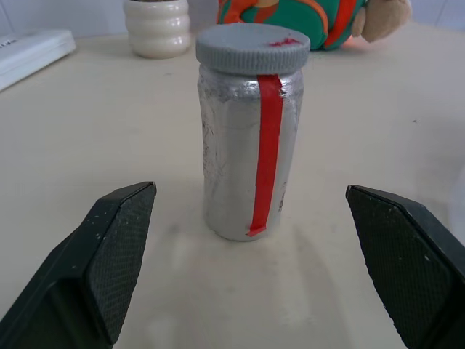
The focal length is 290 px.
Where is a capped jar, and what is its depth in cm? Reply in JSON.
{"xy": [249, 155], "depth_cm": 13.1}
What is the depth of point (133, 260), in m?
0.079
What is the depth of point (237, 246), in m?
0.162
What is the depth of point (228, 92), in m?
0.116
